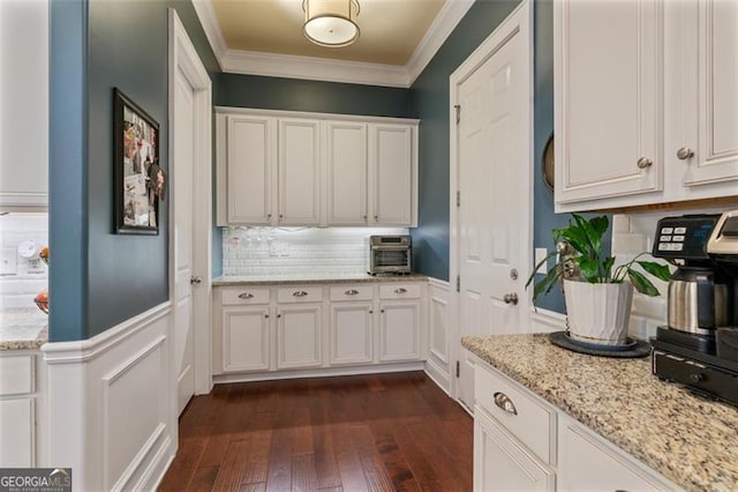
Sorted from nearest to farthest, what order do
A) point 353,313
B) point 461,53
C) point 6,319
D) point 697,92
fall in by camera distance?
point 697,92, point 6,319, point 461,53, point 353,313

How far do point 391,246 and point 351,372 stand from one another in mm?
1216

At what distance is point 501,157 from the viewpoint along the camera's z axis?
218 cm

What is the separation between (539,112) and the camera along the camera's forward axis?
182 centimetres

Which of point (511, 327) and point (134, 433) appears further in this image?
point (511, 327)

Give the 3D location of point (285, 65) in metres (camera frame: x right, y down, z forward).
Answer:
(-0.81, -1.76, 3.53)

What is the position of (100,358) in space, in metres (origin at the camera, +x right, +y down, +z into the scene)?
(-0.99, 0.41, 1.33)

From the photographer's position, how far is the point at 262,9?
9.01 feet

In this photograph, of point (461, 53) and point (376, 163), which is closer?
point (461, 53)

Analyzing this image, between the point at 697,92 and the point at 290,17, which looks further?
the point at 290,17

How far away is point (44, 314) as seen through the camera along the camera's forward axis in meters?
1.53

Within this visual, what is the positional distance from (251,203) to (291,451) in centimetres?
208

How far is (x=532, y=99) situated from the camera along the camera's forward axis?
1.86 meters

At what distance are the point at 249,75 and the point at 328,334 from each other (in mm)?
2575

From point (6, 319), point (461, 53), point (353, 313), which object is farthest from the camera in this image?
point (353, 313)

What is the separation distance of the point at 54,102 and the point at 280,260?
2.47 metres

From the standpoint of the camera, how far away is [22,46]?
1.28 meters

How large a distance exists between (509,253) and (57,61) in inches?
85.2

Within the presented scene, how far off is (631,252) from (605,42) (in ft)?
2.32

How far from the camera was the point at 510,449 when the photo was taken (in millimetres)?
1074

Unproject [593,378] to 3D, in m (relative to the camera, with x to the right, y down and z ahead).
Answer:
(0.60, 0.35, 0.96)

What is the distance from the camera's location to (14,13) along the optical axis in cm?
128

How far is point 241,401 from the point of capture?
109 inches
